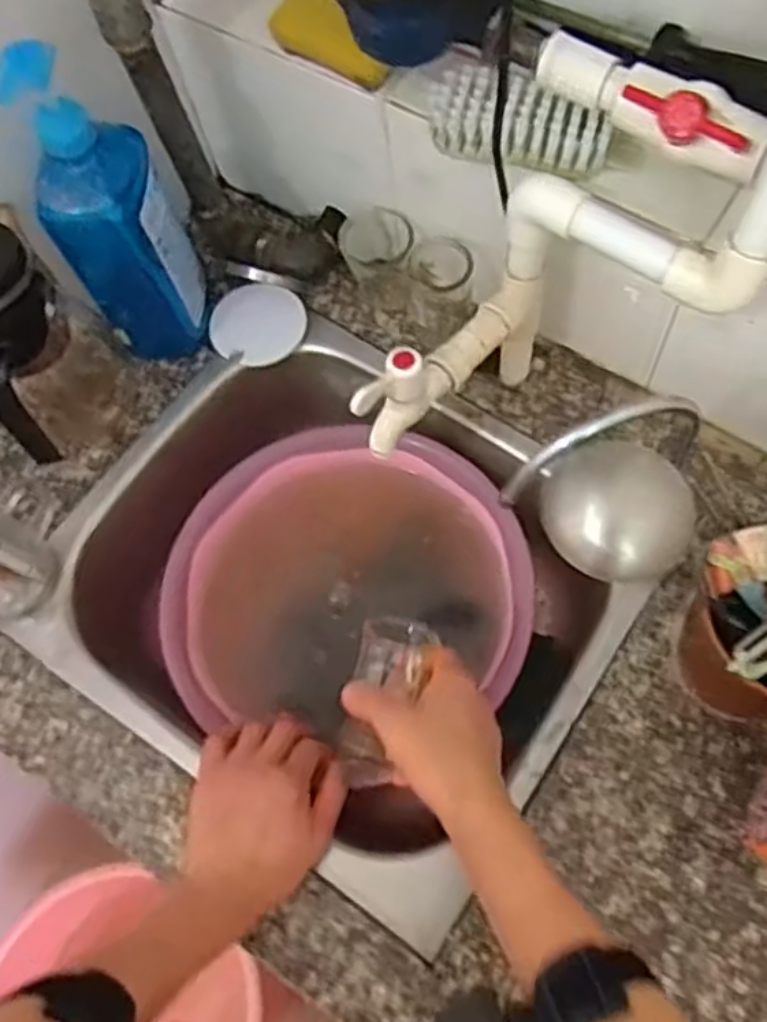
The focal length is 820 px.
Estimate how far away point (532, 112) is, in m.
0.533
